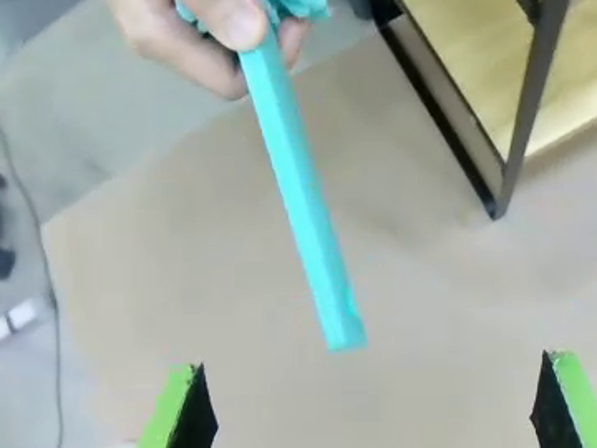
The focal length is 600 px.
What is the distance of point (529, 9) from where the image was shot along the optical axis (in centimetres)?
15.6

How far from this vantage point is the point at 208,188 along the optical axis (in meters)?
0.544

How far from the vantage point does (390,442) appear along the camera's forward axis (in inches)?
18.18

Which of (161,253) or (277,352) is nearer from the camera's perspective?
(277,352)

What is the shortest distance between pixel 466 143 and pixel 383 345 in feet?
0.593

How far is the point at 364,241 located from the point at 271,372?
135 mm

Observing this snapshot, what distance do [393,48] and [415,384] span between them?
29.1 centimetres

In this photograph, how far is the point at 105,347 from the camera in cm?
54.7

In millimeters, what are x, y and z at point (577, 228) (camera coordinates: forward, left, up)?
(449, -224, -5)

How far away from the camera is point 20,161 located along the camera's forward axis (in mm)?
1784

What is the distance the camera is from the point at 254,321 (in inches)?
20.10

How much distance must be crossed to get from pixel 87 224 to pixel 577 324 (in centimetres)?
45.9

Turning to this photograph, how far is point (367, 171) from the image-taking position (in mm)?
506

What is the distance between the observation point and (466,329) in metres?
0.461

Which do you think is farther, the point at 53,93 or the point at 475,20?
the point at 53,93

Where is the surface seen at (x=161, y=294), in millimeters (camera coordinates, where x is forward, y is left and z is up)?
(539, 125, -65)

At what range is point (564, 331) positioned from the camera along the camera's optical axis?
0.439m

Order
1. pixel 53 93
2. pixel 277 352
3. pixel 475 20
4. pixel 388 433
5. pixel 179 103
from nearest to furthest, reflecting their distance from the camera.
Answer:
pixel 475 20, pixel 388 433, pixel 277 352, pixel 179 103, pixel 53 93

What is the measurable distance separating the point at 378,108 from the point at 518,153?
0.772 ft

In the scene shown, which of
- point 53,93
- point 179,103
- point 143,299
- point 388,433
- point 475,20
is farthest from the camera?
point 53,93

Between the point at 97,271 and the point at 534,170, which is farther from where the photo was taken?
the point at 97,271

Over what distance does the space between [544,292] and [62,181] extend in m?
1.574

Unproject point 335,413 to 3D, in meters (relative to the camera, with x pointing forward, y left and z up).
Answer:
(0.478, -0.029, -0.156)
